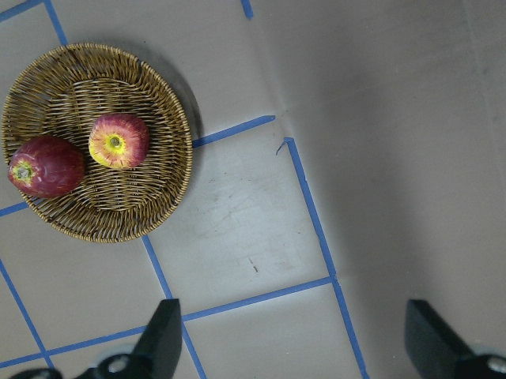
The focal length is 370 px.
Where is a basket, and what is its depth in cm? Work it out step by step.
Location: (80, 82)
Edge pixels: (53, 51), (143, 234)
Size in pixels = √((143 − 53)² + (234 − 51)²) = 204 px
True size ≈ 24.9 cm
Distance = focal length × true size ÷ size in pixels = 370 × 24.9 ÷ 204 = 45.2 cm
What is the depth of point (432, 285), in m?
0.510
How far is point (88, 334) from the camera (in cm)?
58.2
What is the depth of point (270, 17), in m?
0.444
